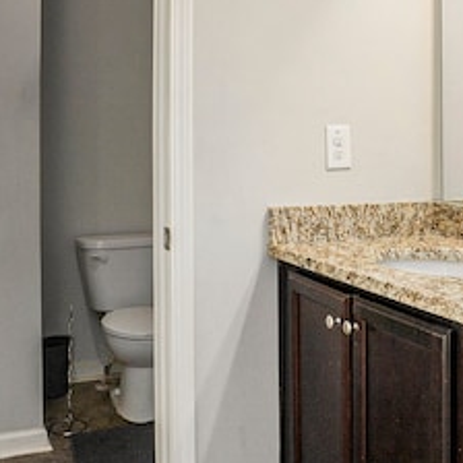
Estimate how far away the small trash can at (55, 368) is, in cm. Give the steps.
Edge pixels: (56, 334), (56, 400)
Physical size ≈ 30.0 cm
Size in the image = 400 - 334 = 66 px
Focal length ≈ 710 px
Depth = focal length × physical size / size in the image = 710 × 30.0 / 66 = 322.7 cm
